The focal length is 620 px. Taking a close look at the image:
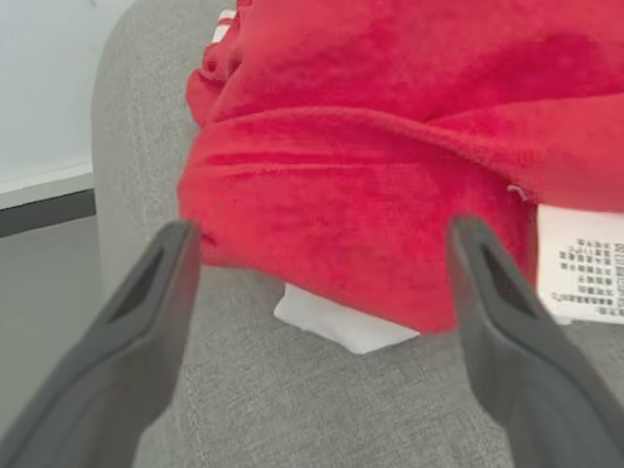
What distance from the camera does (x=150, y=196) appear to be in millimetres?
254

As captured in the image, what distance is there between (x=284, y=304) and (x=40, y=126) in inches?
19.62

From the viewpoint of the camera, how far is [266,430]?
0.193 meters

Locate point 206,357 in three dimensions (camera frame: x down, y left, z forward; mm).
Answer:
(41, 35, 211)

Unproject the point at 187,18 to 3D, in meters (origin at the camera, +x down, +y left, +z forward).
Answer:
(-0.112, 0.064, 0.321)

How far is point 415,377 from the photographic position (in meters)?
0.192

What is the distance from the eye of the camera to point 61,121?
0.622 meters

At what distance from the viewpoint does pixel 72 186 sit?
662 millimetres

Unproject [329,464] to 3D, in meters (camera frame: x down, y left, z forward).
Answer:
(0.068, -0.005, 0.183)

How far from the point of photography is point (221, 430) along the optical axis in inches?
7.76

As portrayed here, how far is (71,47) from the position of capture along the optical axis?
1.861 feet

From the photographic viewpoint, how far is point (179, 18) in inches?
12.75

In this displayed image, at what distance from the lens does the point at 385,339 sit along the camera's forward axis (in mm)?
197
